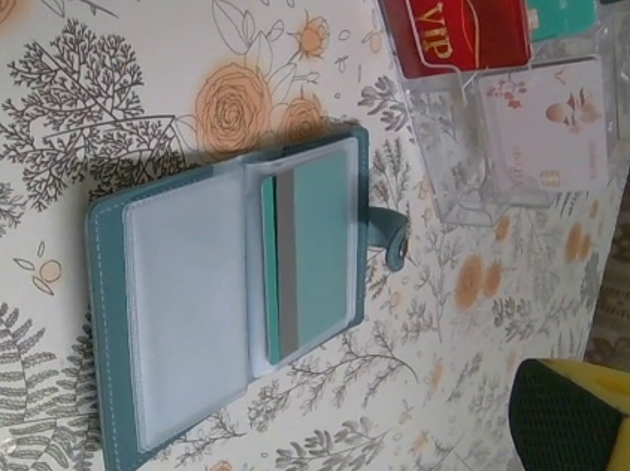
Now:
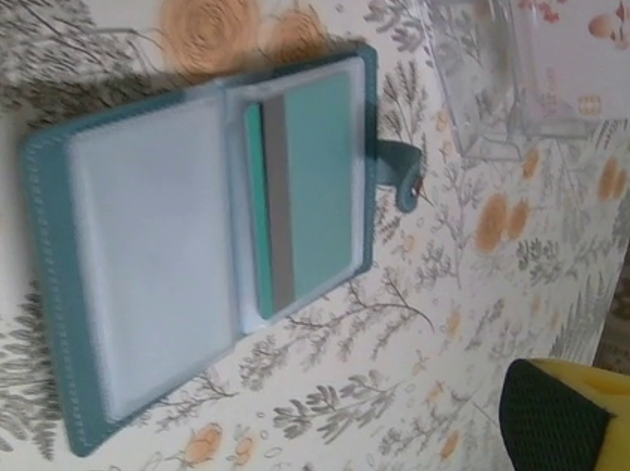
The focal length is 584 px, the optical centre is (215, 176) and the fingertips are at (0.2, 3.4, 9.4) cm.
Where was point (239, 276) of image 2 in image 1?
[251, 326]
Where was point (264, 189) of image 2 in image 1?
[275, 250]
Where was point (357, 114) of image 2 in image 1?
[352, 185]
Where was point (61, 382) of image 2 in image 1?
[104, 414]
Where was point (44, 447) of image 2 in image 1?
out of view
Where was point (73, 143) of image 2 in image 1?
[128, 209]
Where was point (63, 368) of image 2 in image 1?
[107, 402]
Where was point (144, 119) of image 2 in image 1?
[181, 190]
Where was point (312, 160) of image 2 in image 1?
[315, 224]
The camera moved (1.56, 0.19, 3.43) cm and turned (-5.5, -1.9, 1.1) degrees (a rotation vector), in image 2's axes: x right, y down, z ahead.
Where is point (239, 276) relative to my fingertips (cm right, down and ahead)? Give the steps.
In image 1: (251, 326)
Lens distortion: small
Corrected for the turn = (251, 326) rotated by (5.5, 1.9, -1.1) degrees = (272, 267)
Parallax in x = 272 - 239 = 33 px
Pixels from centre = 272 - 215 = 57 px
Depth = (focal length * move right - pixels from centre * move ahead) / parallax = (584 * 1.56 - 57 * 3.43) / 33 = (911.04 - 195.51) / 33 = 715.53 / 33 = 21.7 cm
Right of the camera = (x - centre x) * depth / focal length = (239 - 215) * 21.7 / 584 = 0.9 cm
Down from the camera = (y - centre y) * depth / focal length = (276 - 176) * 21.7 / 584 = 3.7 cm
From the fingertips = (right, down, depth) - fingertips = (0.9, 3.7, 21.7) - (0.2, 3.4, 9.4) = (0.7, 0.3, 12.3) cm
If I closed now, would that point be between the fingertips? no
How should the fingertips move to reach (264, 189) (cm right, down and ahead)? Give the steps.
In image 1: (275, 250)
Lens distortion: small
Corrected for the turn = (275, 250) rotated by (5.5, 1.9, -1.1) degrees = (295, 192)
Parallax in x = 295 - 264 = 31 px
Pixels from centre = 295 - 215 = 80 px
Depth = (focal length * move right - pixels from centre * move ahead) / parallax = (584 * 1.56 - 80 * 3.43) / 31 = (911.04 - 274.4) / 31 = 636.64 / 31 = 20.5 cm
Right of the camera = (x - centre x) * depth / focal length = (264 - 215) * 20.5 / 584 = 1.7 cm
Down from the camera = (y - centre y) * depth / focal length = (189 - 176) * 20.5 / 584 = 0.5 cm
From the fingertips = (right, down, depth) - fingertips = (1.7, 0.5, 20.5) - (0.2, 3.4, 9.4) = (1.5, -2.9, 11.1) cm
If I closed now, would that point be between the fingertips? no
